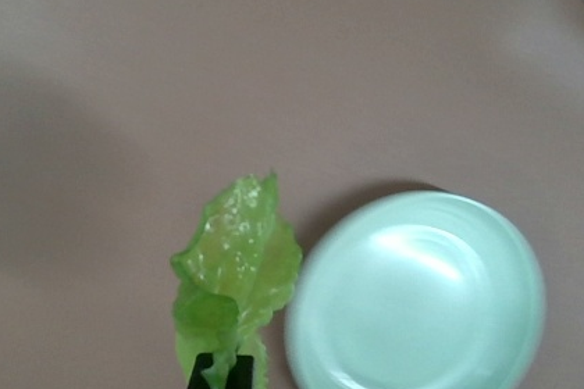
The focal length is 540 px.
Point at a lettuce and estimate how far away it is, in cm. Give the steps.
Pixel: (235, 271)
Opposite edges: (205, 379), (257, 178)
Span in pixels = sqrt((257 - 205)**2 + (379 - 178)**2) = 208 px
Physical span ~ 6.6 cm
Distance from the camera = focal length * physical span / span in pixels = 540 * 6.6 / 208 = 17.1 cm
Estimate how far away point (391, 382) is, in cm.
42.4
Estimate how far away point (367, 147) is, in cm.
39.9
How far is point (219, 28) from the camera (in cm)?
36.8
